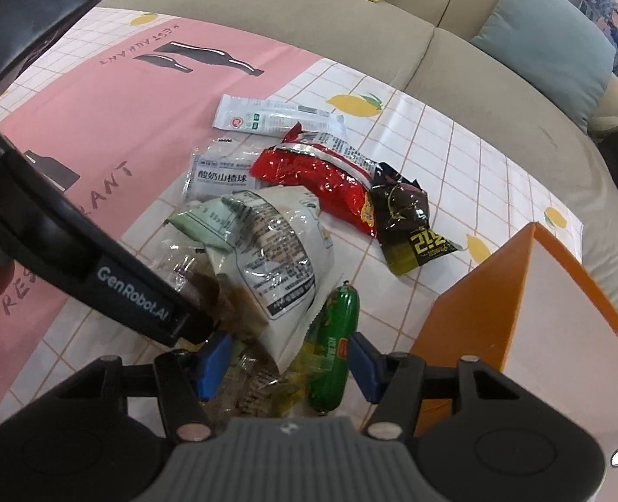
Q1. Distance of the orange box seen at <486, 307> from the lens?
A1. In this image, the depth of the orange box seen at <486, 307> is roughly 0.153 metres.

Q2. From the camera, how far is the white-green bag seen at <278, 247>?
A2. Relative to the camera, the white-green bag seen at <278, 247> sits at a depth of 0.173 metres.

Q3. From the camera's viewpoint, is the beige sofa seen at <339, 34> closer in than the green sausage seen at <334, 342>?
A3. Nope

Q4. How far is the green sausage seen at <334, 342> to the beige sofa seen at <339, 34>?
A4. The real-world distance between the green sausage seen at <334, 342> and the beige sofa seen at <339, 34> is approximately 0.554 metres.

